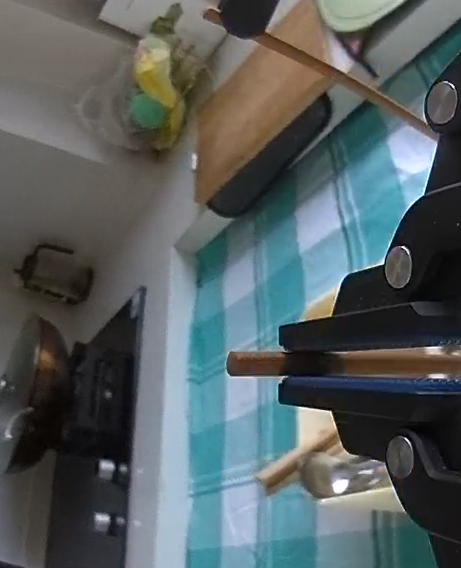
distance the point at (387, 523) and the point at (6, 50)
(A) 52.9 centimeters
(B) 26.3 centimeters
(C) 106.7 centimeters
(C) 106.7 centimeters
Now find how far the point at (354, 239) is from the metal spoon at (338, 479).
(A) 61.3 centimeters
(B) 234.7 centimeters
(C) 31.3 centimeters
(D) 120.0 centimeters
(C) 31.3 centimeters
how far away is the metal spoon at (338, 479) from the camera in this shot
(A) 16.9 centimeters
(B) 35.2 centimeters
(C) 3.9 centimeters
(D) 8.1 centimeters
(B) 35.2 centimeters
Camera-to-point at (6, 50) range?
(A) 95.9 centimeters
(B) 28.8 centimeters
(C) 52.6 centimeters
(A) 95.9 centimeters
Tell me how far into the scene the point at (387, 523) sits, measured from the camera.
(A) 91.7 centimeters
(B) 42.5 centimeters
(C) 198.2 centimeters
(B) 42.5 centimeters
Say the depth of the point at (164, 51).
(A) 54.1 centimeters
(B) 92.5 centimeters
(B) 92.5 centimeters
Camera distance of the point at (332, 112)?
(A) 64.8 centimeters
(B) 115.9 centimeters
(A) 64.8 centimeters
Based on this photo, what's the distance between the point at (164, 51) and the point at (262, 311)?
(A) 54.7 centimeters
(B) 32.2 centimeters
(A) 54.7 centimeters
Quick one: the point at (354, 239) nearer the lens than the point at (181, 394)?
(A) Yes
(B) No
(A) Yes
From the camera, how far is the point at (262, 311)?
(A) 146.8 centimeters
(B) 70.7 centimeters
(B) 70.7 centimeters
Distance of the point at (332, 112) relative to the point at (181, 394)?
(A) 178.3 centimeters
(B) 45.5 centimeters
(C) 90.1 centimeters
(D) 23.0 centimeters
(B) 45.5 centimeters
